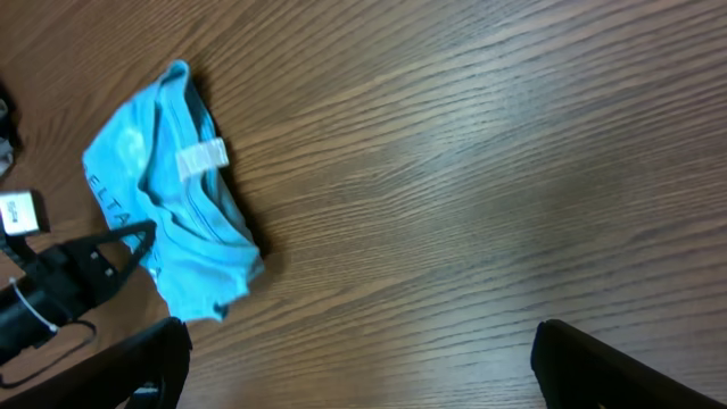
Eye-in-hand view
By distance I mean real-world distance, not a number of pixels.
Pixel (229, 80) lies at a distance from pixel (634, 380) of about 14.4 inches.
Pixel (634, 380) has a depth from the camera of 2.5 inches.
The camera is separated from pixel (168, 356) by 3.4 inches.
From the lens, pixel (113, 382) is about 2.6 inches away.
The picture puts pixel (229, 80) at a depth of 13.7 inches.
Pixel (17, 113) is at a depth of 18.8 inches.
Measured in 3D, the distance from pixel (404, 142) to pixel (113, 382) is 10.1 inches.
